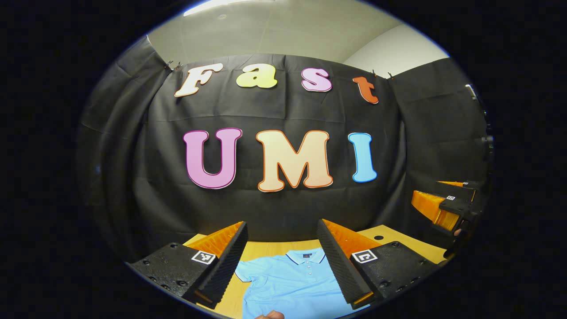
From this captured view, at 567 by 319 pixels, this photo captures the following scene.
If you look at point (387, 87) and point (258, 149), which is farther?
point (387, 87)

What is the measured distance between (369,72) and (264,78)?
85.7 centimetres

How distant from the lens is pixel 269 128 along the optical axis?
63.3cm

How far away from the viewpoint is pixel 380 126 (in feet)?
2.22

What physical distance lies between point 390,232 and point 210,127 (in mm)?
1093

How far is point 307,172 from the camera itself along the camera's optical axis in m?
0.61

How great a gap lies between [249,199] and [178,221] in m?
0.44

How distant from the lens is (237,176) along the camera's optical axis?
588 millimetres

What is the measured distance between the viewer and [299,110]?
2.206 feet

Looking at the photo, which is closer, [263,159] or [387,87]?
[263,159]

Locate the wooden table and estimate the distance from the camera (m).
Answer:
[265, 248], 0.523 m

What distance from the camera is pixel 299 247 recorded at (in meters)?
0.52

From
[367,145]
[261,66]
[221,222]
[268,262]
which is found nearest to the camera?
[268,262]

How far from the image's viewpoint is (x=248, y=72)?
2.293 feet

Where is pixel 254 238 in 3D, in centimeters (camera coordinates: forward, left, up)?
(58.0, 13.8, -41.9)

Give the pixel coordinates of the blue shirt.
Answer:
(292, 283)

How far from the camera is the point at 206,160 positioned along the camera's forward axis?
584mm

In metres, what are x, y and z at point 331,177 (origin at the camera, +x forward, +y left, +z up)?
(0.614, -0.220, -0.081)

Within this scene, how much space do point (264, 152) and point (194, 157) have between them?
33.4 cm
